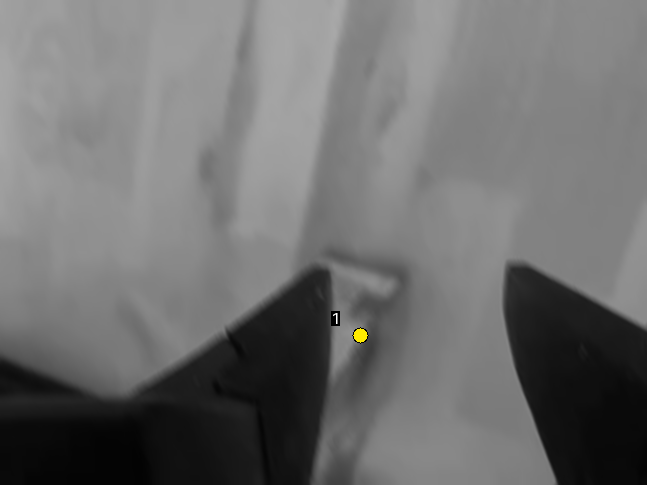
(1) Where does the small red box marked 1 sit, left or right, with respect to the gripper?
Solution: left
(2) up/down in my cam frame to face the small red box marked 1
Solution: down
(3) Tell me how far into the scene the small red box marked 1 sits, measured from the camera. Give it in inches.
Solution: approx. 8.2 inches
